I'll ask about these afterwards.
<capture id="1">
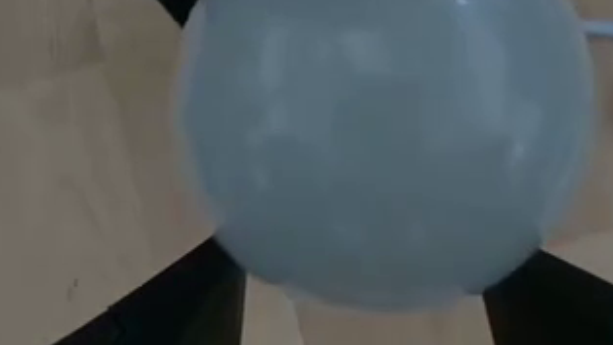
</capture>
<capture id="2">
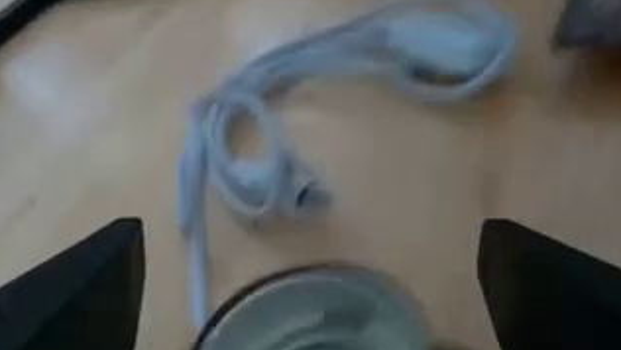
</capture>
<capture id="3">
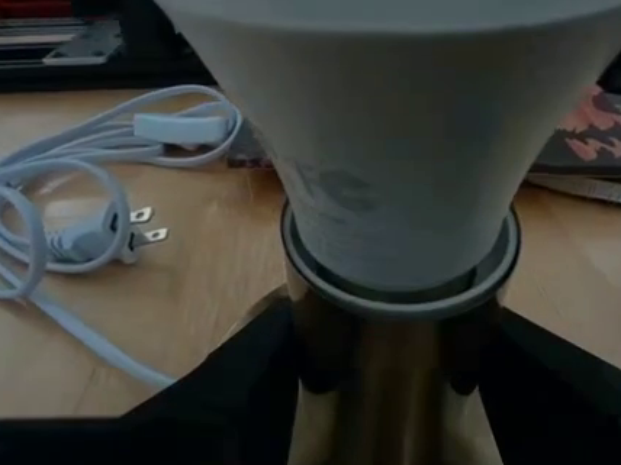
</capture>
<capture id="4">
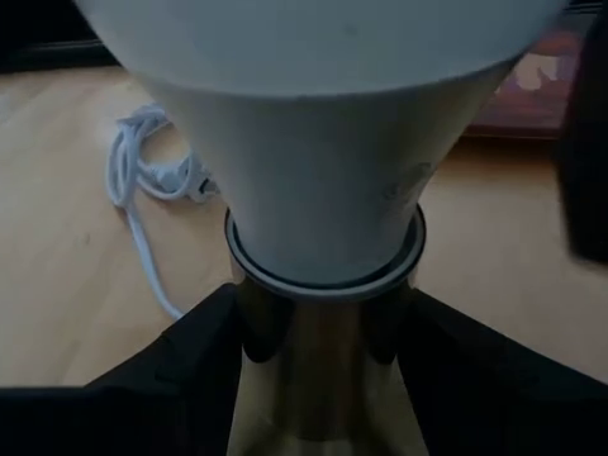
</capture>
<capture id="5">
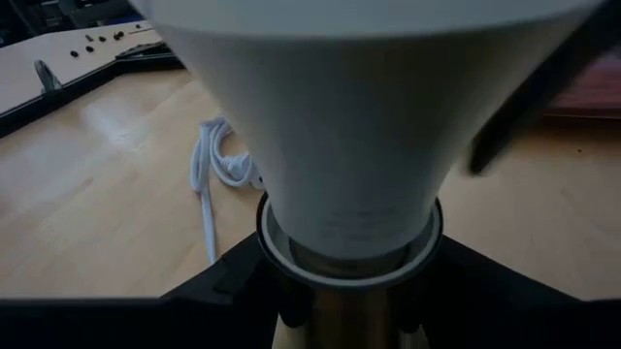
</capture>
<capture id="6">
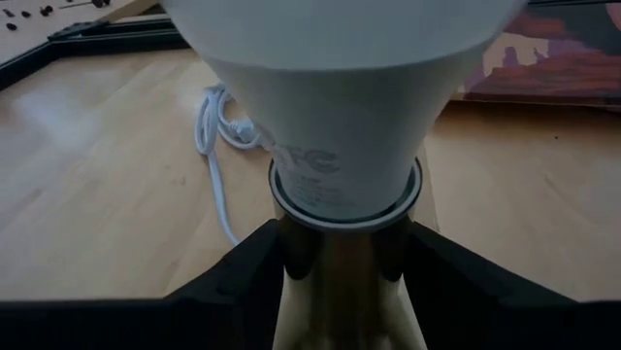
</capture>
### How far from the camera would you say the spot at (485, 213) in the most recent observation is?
15.9 cm

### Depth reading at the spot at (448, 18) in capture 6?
4.0 cm

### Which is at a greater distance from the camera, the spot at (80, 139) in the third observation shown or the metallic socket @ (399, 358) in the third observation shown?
the spot at (80, 139) in the third observation shown

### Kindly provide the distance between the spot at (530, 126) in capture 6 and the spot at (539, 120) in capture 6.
1.1 cm

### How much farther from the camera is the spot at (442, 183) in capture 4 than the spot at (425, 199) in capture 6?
4.7 cm

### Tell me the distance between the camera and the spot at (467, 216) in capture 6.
15.9 cm

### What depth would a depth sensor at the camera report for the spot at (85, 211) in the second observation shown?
28.8 cm

